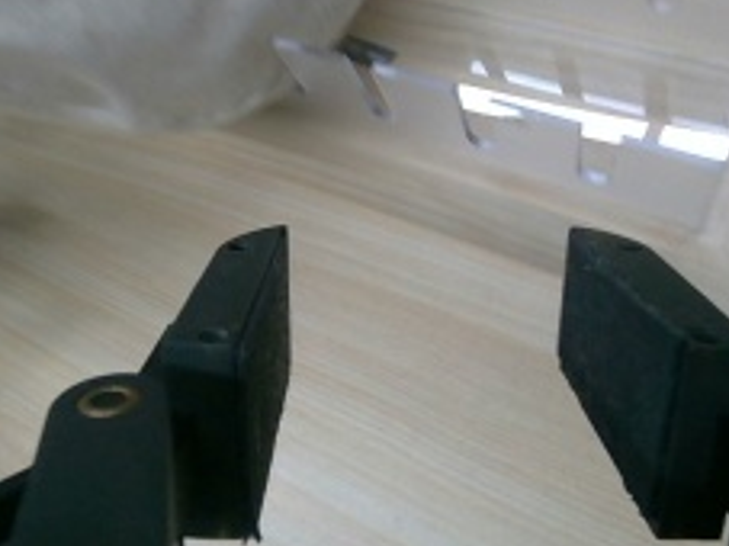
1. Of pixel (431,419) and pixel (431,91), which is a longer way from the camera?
pixel (431,419)
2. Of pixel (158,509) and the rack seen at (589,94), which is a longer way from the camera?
the rack seen at (589,94)
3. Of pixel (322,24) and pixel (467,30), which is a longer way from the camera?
pixel (467,30)
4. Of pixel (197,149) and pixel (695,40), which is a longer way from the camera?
pixel (197,149)
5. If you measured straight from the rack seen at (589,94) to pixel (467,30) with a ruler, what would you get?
approximately 2.3 in
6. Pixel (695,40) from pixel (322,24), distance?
approximately 5.4 in
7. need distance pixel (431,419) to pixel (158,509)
approximately 8.3 in
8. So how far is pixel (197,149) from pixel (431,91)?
approximately 5.6 in
